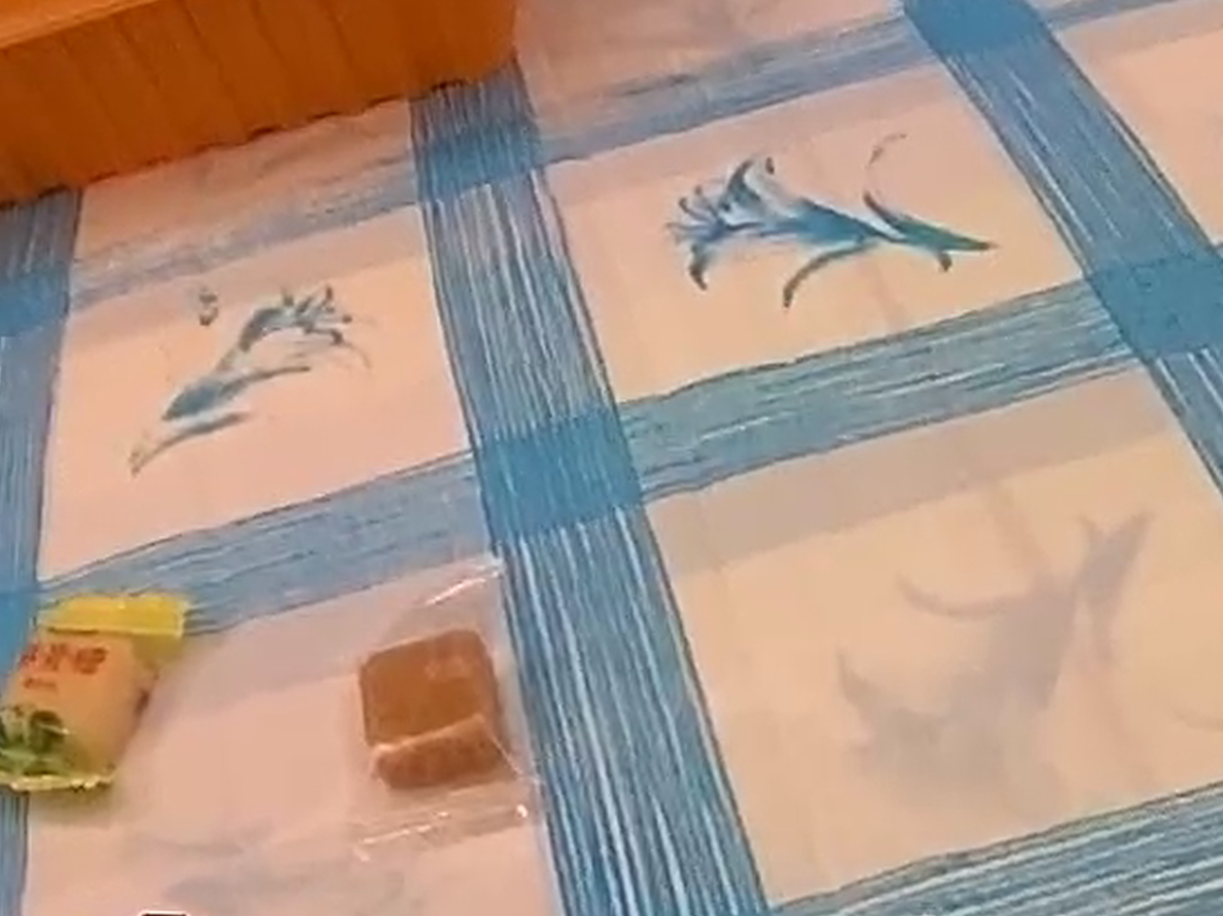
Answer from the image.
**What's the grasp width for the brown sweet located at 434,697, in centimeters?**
2.1

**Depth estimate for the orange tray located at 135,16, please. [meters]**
0.359

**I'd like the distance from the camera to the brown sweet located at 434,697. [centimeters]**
26.1

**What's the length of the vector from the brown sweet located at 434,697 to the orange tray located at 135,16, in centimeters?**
18.9

